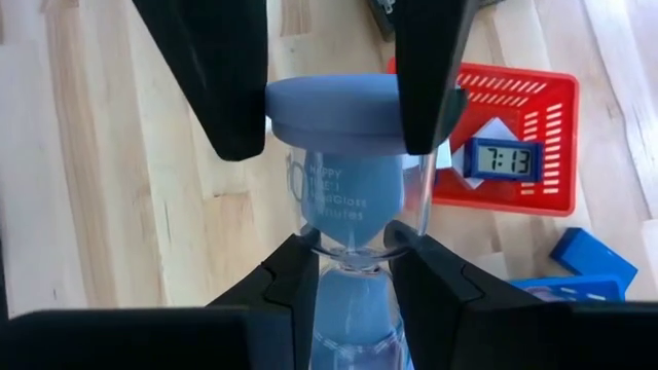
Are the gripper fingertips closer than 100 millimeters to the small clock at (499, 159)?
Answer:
nope
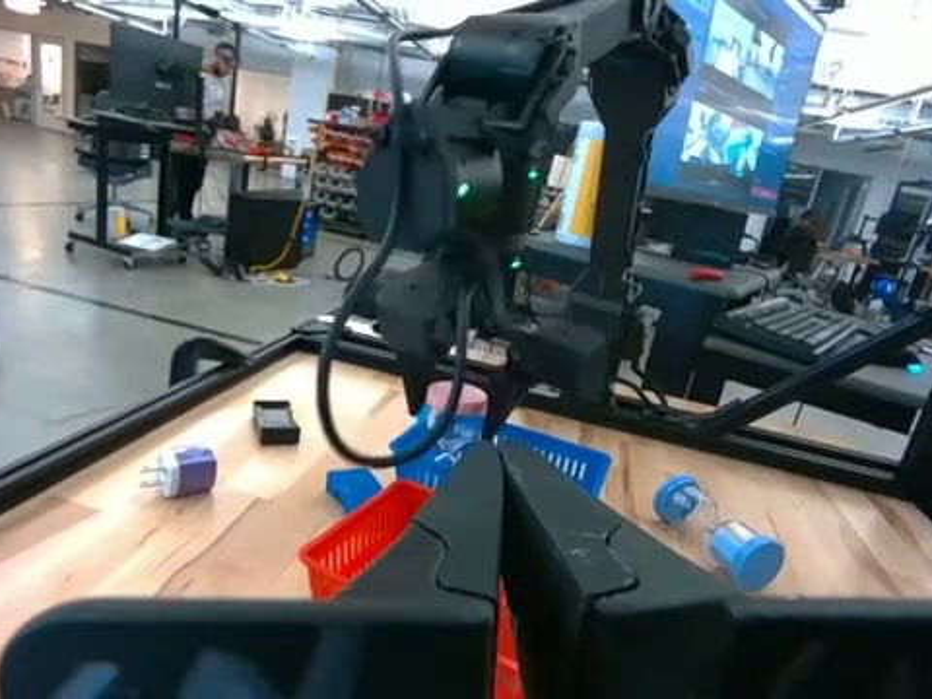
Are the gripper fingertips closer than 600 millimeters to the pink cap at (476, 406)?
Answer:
yep
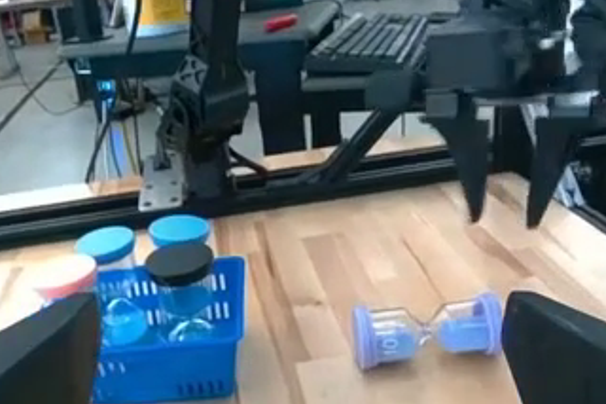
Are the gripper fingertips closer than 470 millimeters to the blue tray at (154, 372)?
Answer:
yep
